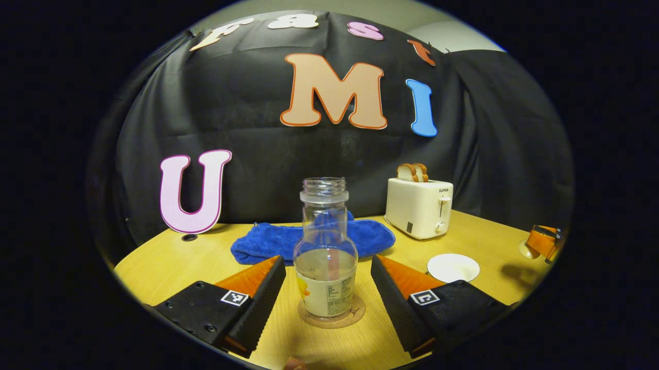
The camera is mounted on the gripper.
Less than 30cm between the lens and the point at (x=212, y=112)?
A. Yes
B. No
B

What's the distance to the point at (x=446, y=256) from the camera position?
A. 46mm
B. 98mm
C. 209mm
C

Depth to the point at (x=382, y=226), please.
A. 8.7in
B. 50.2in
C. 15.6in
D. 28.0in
C

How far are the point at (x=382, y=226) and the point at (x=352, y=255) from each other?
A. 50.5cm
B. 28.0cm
B

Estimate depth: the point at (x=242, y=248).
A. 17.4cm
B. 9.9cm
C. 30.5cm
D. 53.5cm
C

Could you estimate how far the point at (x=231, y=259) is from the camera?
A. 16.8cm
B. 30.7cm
B

